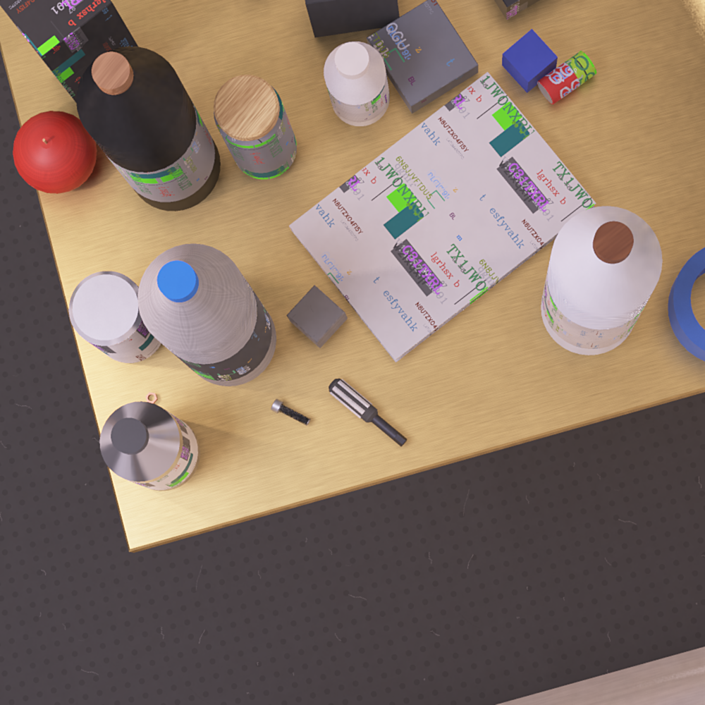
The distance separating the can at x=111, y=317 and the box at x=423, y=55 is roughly 0.4 meters.
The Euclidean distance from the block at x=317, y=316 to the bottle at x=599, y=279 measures 0.3 meters.
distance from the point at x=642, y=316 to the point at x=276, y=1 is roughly 0.5 meters
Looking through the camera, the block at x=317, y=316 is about 1.7 meters away.
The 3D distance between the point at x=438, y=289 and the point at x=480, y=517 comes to 0.9 meters.
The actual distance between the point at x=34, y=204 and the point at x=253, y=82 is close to 1.1 meters.
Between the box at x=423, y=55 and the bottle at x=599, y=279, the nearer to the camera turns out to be the bottle.
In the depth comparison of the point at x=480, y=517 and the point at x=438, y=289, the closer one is the point at x=438, y=289.
